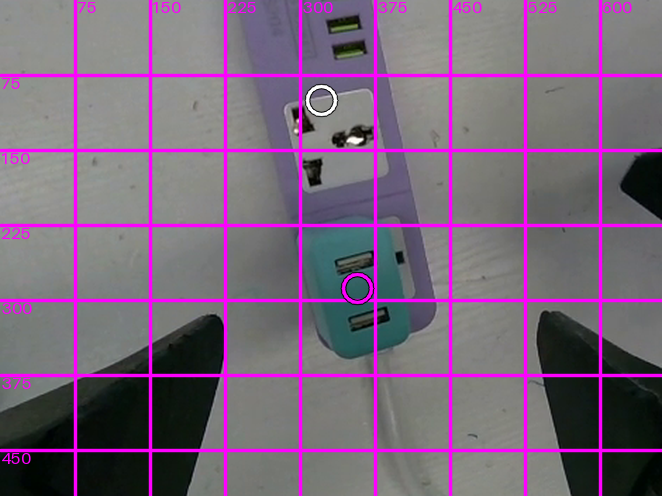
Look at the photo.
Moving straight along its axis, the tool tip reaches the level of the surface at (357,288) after 1.8cm.
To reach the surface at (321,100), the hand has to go left.
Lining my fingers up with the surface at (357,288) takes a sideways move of 0.8cm left.
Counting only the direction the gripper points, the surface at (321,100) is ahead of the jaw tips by 9.0cm.
